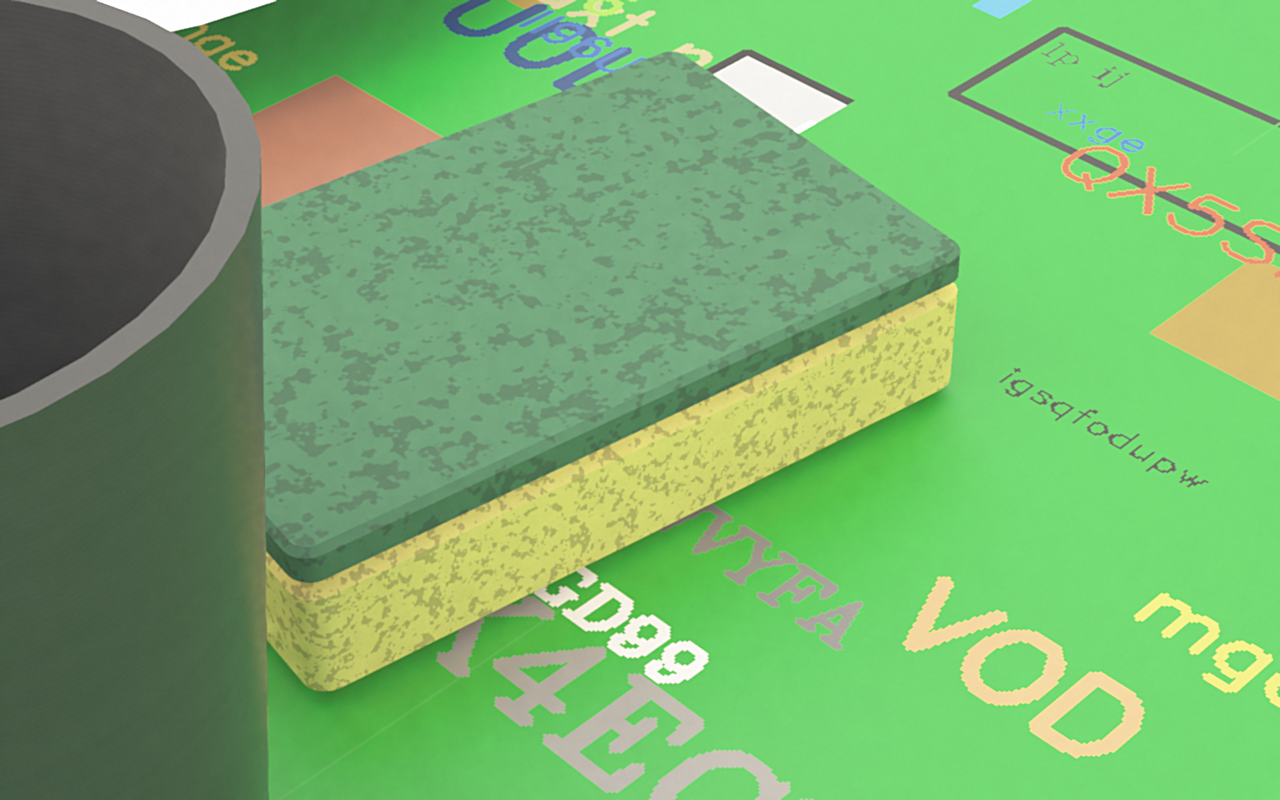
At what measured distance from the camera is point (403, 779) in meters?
0.289

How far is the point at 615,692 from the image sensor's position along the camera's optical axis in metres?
0.300

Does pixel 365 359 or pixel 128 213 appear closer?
pixel 128 213

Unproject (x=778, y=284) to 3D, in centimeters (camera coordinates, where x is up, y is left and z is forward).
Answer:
(1.6, -1.9, 32.3)

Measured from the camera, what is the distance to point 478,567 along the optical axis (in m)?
0.302

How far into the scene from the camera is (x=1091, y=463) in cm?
33.3

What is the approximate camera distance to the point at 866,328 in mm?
327

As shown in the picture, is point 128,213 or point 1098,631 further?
point 1098,631

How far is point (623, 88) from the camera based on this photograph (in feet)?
1.195

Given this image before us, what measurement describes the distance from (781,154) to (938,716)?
9.5cm

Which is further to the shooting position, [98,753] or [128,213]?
[128,213]

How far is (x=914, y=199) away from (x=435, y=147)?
83mm

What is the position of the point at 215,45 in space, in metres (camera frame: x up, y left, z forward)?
(0.064, 0.077, 0.428)

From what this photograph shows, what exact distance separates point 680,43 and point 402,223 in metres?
0.105

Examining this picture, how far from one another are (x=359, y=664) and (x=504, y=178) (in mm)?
83

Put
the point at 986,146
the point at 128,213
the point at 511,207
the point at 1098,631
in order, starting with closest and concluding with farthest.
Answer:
1. the point at 128,213
2. the point at 1098,631
3. the point at 511,207
4. the point at 986,146

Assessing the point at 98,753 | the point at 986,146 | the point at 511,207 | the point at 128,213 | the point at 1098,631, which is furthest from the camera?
the point at 986,146

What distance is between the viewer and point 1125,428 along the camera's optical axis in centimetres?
33.8

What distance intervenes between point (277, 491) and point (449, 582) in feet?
0.083

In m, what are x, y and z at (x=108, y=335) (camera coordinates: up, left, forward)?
(0.007, 0.055, 0.244)

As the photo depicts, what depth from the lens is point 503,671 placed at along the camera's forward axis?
0.303 metres

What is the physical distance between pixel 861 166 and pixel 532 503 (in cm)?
11.6

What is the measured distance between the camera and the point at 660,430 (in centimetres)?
31.1
